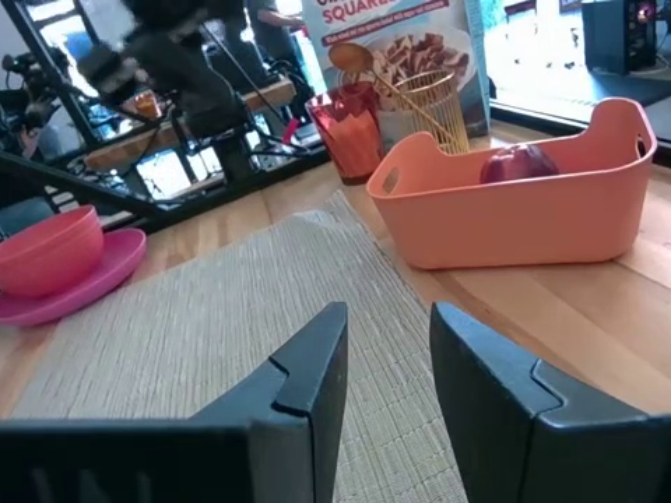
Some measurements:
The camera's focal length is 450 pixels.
Comparing the spot at pixel (350, 422) with the spot at pixel (52, 329), the nearer to the camera is the spot at pixel (350, 422).
The spot at pixel (6, 351) has a depth from the camera of 513 mm.
Between the spot at pixel (505, 443) and the spot at pixel (355, 313), the greater distance from the camera belongs to the spot at pixel (355, 313).
